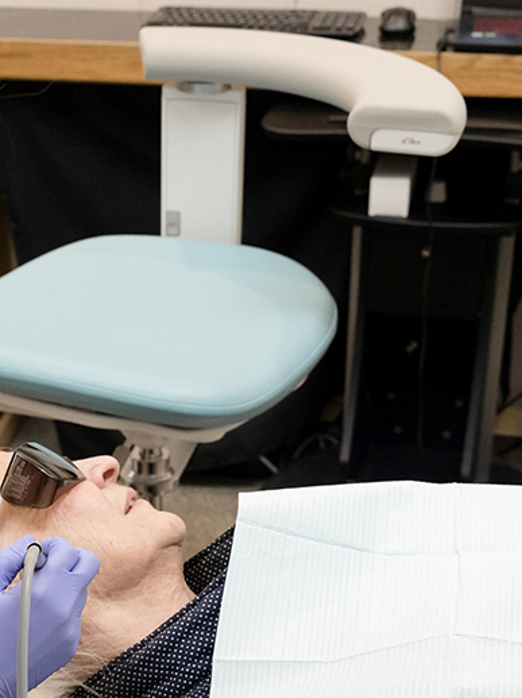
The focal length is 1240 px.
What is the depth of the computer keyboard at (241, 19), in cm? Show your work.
Edge pixels: (148, 18), (363, 26)
Physical span ≈ 34.0 cm
Span in the image = √((363 - 148)² + (26 - 18)²) = 215 px
Depth = focal length · physical span / span in the image = 1240 · 34.0 / 215 = 196.1 cm
